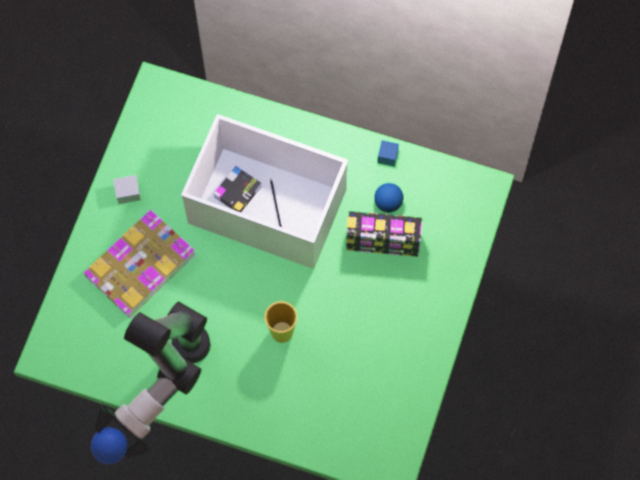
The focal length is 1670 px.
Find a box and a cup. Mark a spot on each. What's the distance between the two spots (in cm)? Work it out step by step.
Box: pixel (383, 233), depth ≈ 359.1 cm
Cup: pixel (281, 321), depth ≈ 361.3 cm
Difference across the image ≈ 29.0 cm
Depth difference = 361.3 − 359.1 = 2.2 cm
Distance = √(difference across the image² + depth difference²) = √(29.0² + 2.2²) = 29.1 cm
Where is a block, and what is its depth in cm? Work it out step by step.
Pixel: (127, 189)
Edges: (124, 177), (129, 201)
Apparent span = √((129 − 124)² + (201 − 177)²) = 25 px
True span ≈ 5.5 cm
Depth = focal length × true span / apparent span = 1670 × 5.5 / 25 = 367.4 cm
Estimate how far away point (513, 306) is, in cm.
442.2
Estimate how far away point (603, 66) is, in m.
4.667
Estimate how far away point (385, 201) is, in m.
3.656
